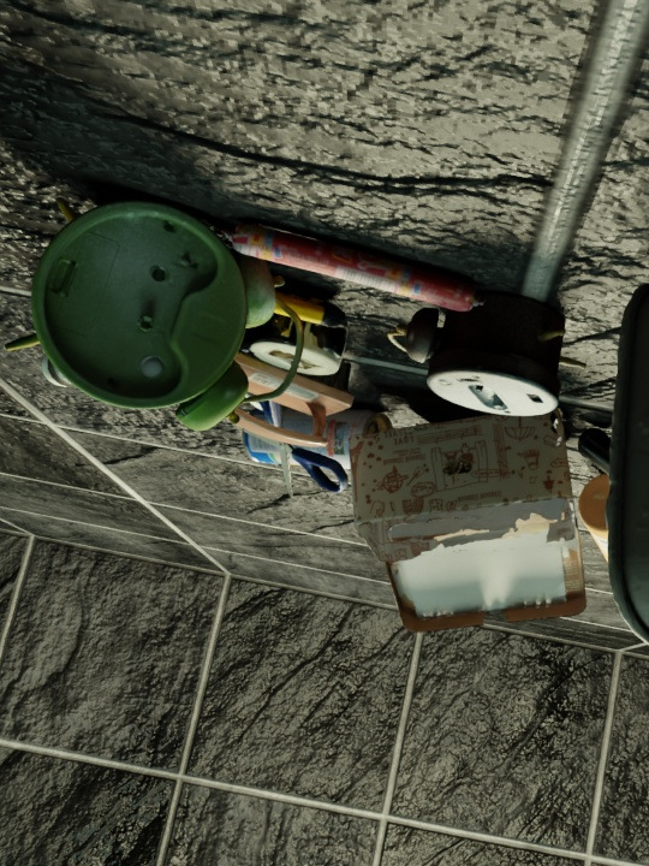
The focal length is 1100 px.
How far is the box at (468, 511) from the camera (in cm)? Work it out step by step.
Edge pixels: (355, 523), (578, 523)
Physical size ≈ 19.3 cm
Size in the image = 578 - 355 = 223 px
Depth = focal length × physical size / size in the image = 1100 × 19.3 / 223 = 95.2 cm
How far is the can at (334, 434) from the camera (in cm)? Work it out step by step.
Edge pixels: (242, 418), (389, 429)
Physical size ≈ 13.2 cm
Size in the image = √((389 - 242)² + (429 - 418)²) = 147 px
Depth = focal length × physical size / size in the image = 1100 × 13.2 / 147 = 98.8 cm
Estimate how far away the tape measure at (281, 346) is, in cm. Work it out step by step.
Edge pixels: (245, 340), (343, 355)
Physical size ≈ 6.8 cm
Size in the image = √((343 - 245)² + (355 - 340)²) = 99 px
Depth = focal length × physical size / size in the image = 1100 × 6.8 / 99 = 75.6 cm
